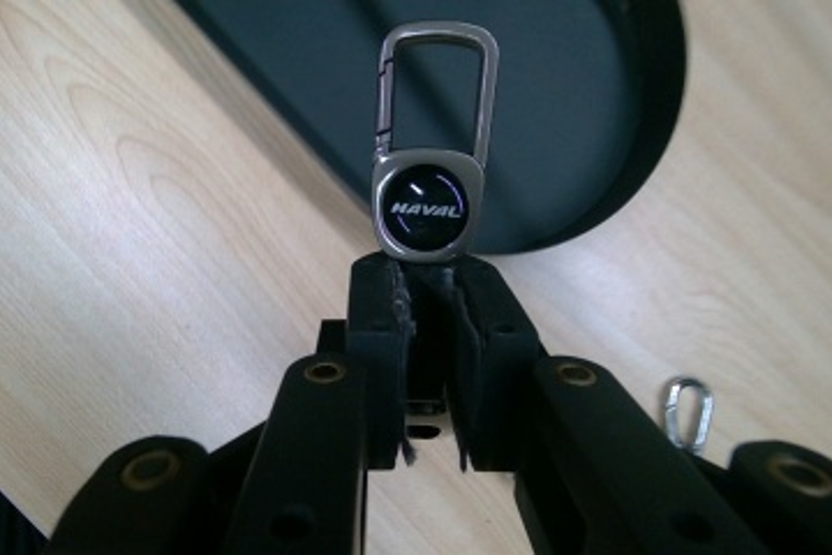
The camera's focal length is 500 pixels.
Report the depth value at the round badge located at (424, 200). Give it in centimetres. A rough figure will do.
9 centimetres
